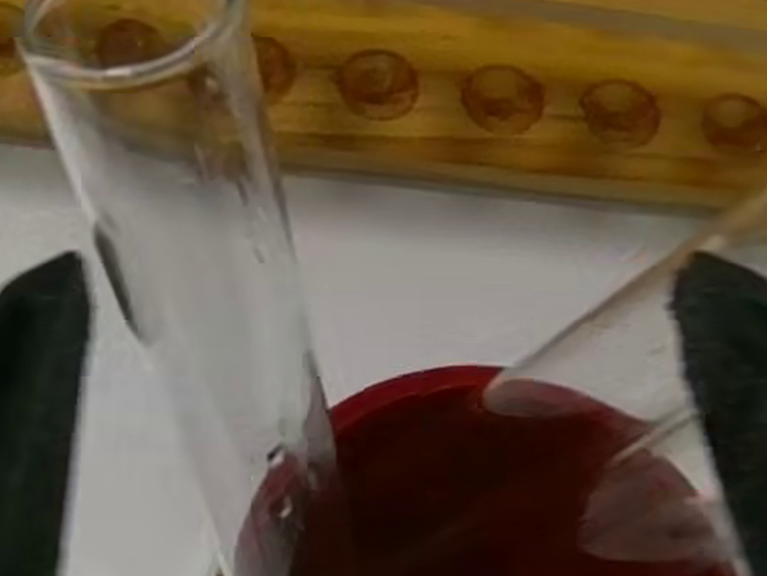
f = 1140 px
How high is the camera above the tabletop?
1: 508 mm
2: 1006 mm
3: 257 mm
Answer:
3
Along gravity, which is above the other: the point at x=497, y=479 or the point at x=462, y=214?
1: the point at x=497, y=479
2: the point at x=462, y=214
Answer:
1
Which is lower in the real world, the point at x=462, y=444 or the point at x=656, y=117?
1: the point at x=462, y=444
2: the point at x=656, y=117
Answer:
2
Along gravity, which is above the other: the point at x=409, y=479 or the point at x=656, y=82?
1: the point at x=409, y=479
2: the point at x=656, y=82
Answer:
1
